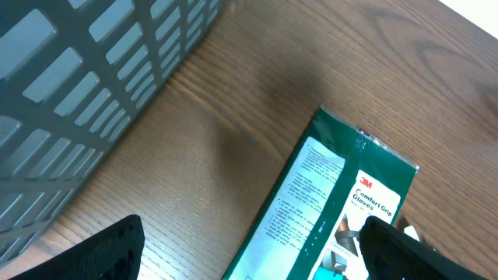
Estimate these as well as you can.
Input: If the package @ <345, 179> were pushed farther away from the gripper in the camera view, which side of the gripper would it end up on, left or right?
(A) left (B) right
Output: B
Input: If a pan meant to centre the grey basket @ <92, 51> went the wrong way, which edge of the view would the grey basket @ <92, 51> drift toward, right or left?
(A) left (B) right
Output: A
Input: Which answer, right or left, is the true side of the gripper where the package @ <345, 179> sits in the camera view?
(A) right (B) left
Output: A
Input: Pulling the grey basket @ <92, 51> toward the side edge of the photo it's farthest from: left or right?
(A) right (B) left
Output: A
